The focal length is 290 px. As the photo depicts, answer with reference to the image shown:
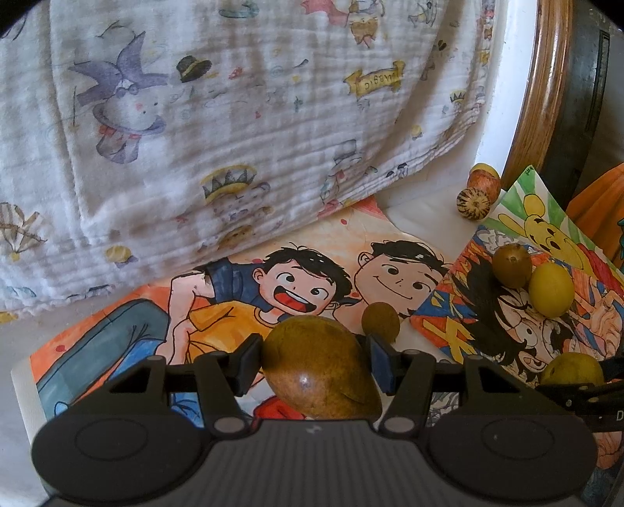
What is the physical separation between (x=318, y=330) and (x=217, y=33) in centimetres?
15.9

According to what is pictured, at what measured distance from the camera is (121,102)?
97mm

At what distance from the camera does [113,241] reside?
131 mm

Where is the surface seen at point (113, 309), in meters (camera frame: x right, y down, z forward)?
(-0.149, 0.028, 0.176)

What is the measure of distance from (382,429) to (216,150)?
0.501 ft

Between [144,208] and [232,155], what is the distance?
0.192 feet

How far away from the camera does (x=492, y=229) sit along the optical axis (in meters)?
0.35

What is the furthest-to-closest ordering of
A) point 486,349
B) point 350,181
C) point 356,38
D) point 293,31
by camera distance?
point 350,181 → point 486,349 → point 356,38 → point 293,31

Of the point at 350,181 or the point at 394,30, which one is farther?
the point at 350,181

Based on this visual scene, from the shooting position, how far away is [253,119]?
0.487 ft

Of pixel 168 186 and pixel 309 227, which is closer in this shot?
pixel 168 186

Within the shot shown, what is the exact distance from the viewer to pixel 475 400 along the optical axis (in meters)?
0.06

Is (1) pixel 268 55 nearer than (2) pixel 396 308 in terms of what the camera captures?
Yes

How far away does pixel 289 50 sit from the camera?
0.434 feet

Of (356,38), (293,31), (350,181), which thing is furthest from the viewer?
(350,181)

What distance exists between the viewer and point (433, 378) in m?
0.08

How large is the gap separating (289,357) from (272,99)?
142mm

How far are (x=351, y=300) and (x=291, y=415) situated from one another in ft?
0.35

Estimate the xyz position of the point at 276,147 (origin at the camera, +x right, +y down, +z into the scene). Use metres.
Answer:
(-0.024, -0.079, 0.171)

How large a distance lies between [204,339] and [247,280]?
0.06m

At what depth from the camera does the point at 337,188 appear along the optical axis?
24.5cm

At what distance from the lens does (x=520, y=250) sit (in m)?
0.25

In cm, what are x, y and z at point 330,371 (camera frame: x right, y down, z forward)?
(0.7, 4.3, 12.0)
